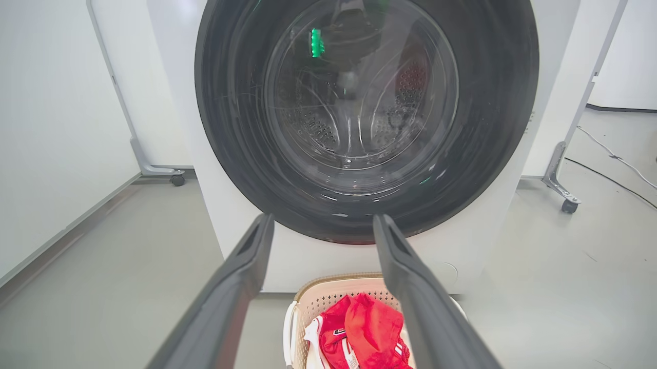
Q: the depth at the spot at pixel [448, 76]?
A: 14.1 in.
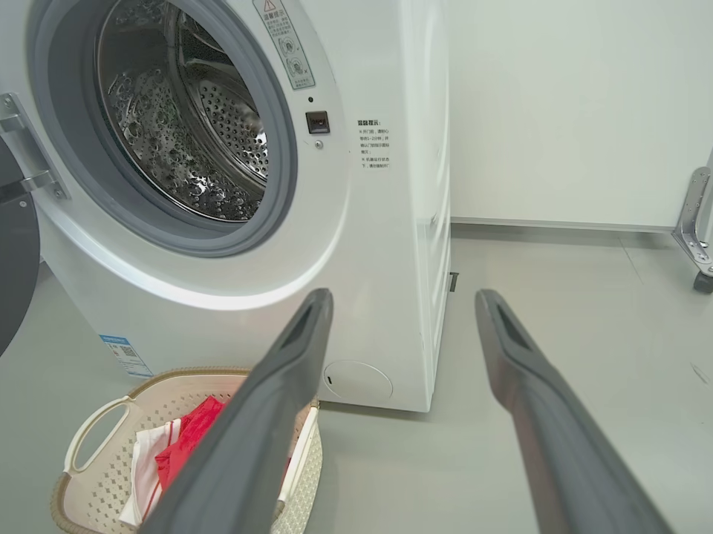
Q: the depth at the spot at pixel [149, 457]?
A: 19.5 in.
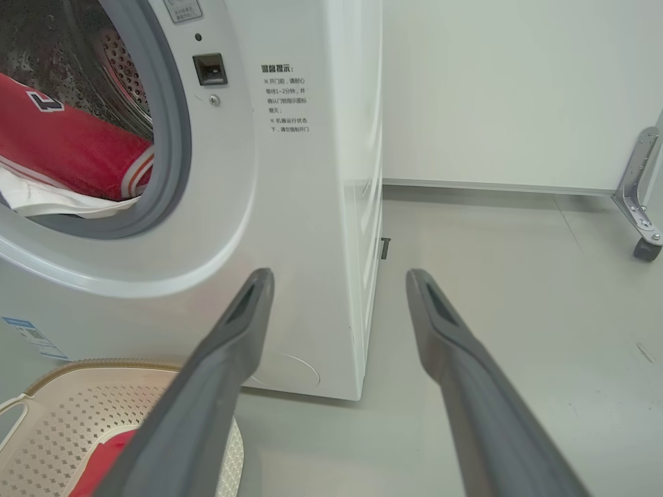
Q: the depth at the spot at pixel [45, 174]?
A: 11.8 in.
